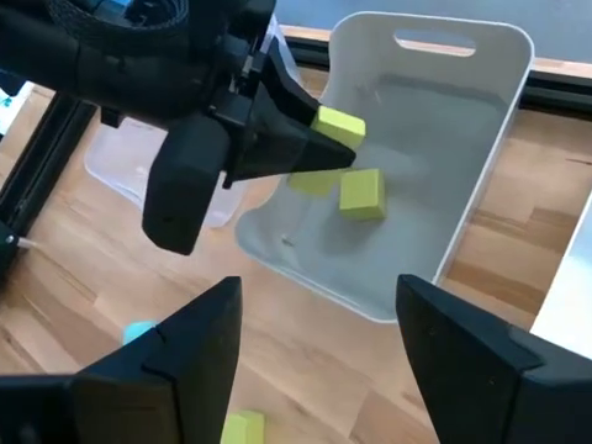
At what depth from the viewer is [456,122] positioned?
12.71 inches

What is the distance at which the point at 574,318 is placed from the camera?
0.254 meters

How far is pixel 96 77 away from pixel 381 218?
8.84 inches

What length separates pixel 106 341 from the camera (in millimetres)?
407

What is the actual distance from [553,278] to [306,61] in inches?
11.35

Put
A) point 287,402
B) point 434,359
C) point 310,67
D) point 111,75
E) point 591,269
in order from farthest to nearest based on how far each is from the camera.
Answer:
1. point 310,67
2. point 287,402
3. point 591,269
4. point 111,75
5. point 434,359

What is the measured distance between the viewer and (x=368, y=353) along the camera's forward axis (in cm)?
30.1

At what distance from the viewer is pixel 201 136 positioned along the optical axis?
18.0 cm

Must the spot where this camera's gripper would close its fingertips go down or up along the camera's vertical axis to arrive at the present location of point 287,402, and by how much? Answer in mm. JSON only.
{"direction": "down", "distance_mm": 123}

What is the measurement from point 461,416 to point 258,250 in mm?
226

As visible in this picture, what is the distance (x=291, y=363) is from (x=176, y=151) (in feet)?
0.702

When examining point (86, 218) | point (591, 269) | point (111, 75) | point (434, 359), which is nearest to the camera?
point (434, 359)

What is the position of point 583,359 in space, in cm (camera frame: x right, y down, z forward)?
(4.5, 2.1, 6.3)

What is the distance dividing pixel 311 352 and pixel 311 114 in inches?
7.21

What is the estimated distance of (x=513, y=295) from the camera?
274 mm

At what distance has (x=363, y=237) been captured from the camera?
1.077 feet

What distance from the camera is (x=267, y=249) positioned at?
308mm

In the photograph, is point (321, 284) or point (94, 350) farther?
point (94, 350)

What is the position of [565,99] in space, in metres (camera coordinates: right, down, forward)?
(0.188, -0.086, 0.283)

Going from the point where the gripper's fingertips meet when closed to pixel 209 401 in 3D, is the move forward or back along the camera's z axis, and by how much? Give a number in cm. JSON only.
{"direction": "back", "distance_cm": 3.4}

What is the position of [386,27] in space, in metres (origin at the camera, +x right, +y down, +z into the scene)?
(0.066, -0.143, 0.295)

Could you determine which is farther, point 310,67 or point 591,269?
point 310,67

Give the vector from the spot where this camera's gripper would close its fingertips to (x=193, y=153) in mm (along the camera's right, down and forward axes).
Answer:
(-53, -49, 64)

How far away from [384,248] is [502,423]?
10.19 inches

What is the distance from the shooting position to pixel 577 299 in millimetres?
256

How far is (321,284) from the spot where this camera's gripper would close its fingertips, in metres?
0.223

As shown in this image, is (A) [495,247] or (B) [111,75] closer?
(B) [111,75]
